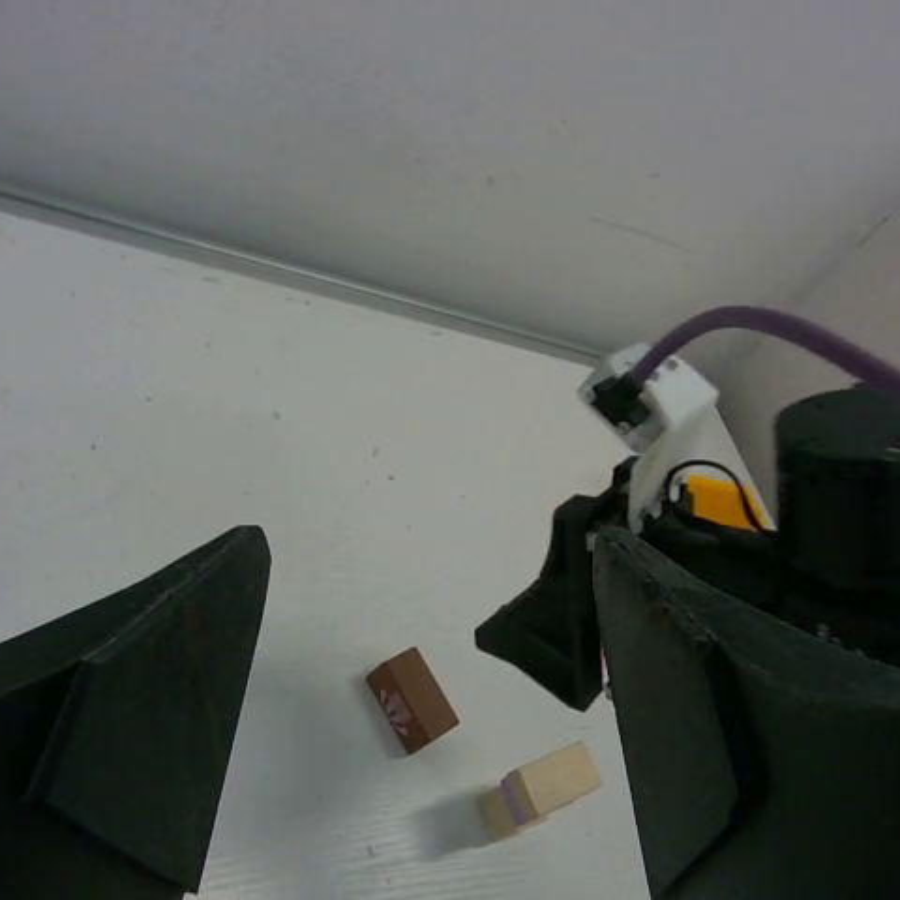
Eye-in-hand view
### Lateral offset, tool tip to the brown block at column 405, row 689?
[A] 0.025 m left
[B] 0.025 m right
[A] 0.025 m left

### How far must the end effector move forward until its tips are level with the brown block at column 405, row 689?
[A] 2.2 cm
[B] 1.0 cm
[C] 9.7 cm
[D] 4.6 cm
[C] 9.7 cm

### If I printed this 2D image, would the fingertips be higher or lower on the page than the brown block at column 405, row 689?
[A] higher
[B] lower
[A] higher

